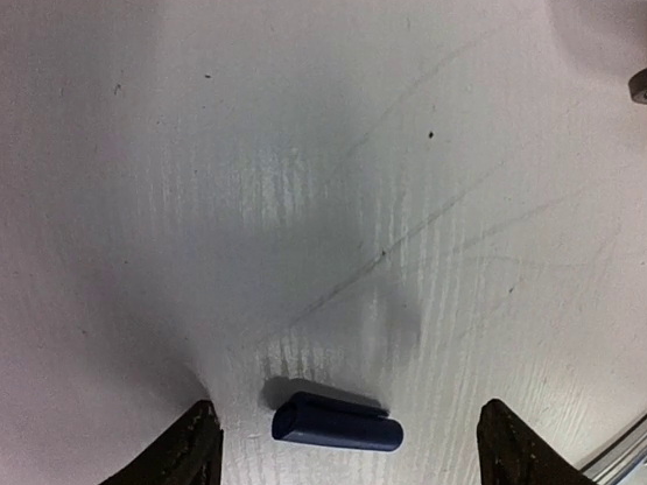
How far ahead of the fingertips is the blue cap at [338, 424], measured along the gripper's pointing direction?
0.006 m
